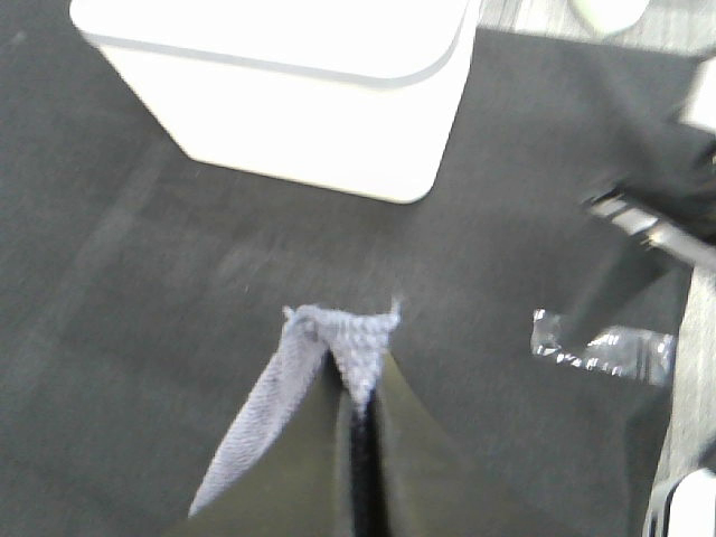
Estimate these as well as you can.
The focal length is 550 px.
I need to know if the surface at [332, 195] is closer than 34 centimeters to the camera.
No.

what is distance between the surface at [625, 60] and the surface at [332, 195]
37.6 centimeters.

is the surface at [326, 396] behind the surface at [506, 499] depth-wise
Yes.

